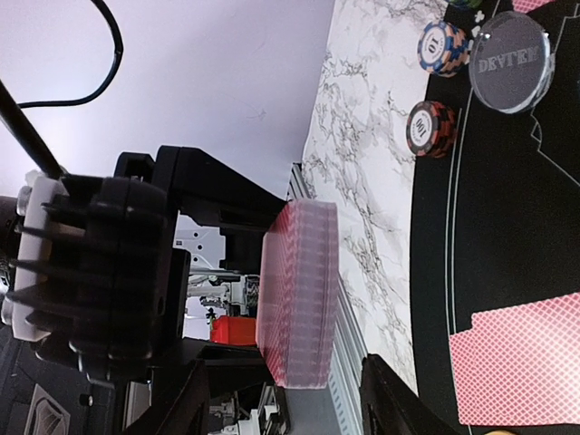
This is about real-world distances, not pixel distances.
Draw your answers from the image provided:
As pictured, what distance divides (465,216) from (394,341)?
13.4 centimetres

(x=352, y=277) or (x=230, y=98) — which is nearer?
(x=352, y=277)

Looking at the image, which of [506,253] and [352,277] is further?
[352,277]

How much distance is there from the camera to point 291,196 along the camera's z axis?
672mm

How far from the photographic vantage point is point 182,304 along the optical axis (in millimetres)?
161

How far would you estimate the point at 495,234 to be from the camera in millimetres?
151

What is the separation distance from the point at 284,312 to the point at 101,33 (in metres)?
0.595

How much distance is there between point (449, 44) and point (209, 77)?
18.31 inches

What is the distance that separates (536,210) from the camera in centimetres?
12.2

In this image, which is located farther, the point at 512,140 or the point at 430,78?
the point at 430,78

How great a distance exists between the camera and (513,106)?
0.128 m

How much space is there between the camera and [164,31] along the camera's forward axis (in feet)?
1.504

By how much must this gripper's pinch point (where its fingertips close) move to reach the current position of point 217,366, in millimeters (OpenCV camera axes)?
(-27, 9, 19)

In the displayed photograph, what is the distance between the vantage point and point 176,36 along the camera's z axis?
1.539ft

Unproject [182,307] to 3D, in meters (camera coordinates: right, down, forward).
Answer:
(-0.054, 0.050, 0.159)

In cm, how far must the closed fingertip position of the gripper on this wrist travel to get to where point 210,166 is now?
8.6

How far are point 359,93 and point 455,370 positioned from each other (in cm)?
30.5

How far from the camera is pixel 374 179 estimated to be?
309 millimetres

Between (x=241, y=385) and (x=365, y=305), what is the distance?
0.223m

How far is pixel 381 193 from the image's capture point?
0.293 m

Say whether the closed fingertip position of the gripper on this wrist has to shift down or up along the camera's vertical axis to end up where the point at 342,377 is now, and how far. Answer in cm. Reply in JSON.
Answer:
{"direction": "down", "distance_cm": 15.1}

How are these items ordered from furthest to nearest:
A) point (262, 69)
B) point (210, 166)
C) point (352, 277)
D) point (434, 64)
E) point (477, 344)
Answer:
point (262, 69), point (352, 277), point (434, 64), point (477, 344), point (210, 166)

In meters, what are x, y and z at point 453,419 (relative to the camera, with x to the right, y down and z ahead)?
(0.114, 0.136, 0.156)

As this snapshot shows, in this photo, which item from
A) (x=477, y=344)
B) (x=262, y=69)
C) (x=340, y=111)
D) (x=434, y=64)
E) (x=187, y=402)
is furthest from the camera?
(x=262, y=69)

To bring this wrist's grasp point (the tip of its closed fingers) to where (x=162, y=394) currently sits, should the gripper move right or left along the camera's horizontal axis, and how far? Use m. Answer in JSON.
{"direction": "left", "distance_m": 0.033}

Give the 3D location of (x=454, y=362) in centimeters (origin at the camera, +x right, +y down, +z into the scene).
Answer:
(11.4, 9.7, 17.0)

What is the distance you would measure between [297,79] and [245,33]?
0.132m
